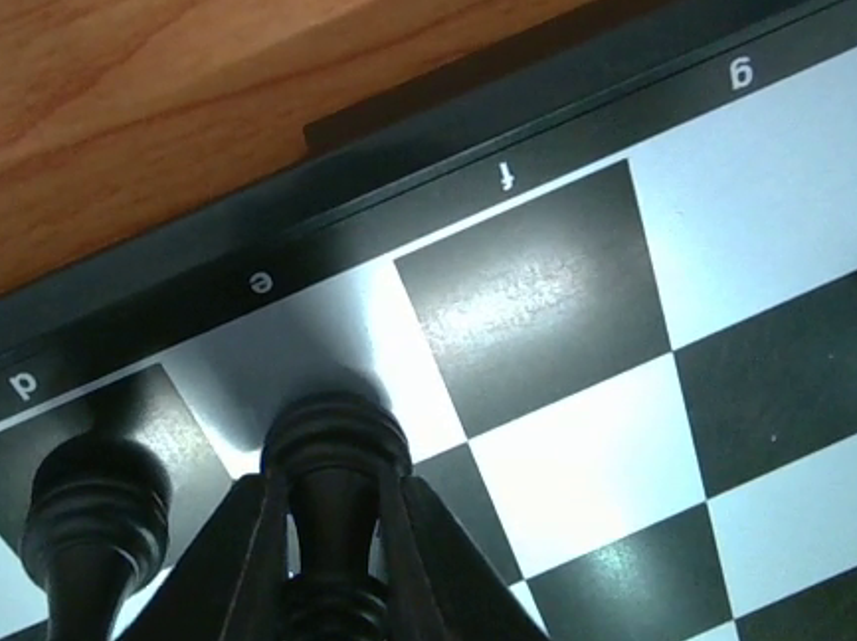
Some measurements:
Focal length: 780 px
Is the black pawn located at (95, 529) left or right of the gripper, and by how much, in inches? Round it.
Close to 1 inch left.
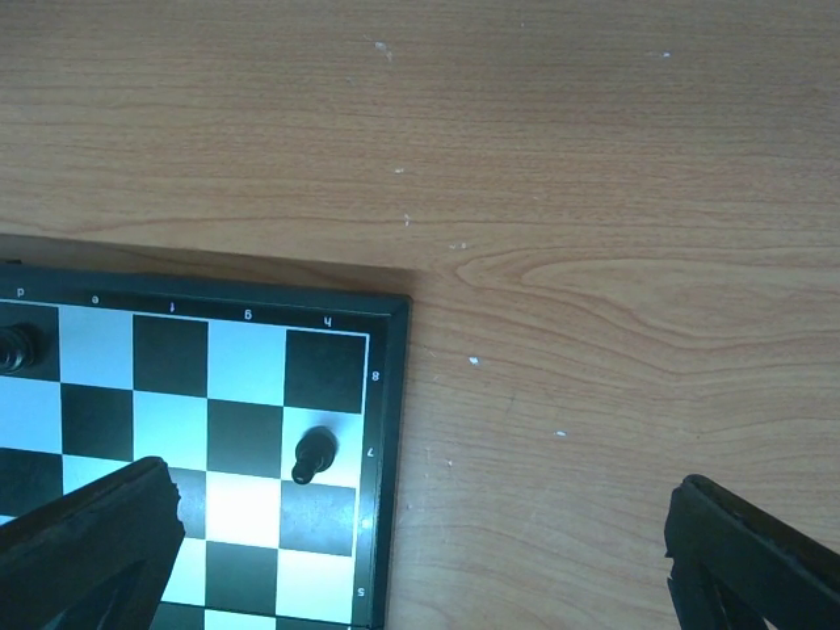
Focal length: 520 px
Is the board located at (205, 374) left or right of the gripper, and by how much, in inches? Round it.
Close to 4 inches left.
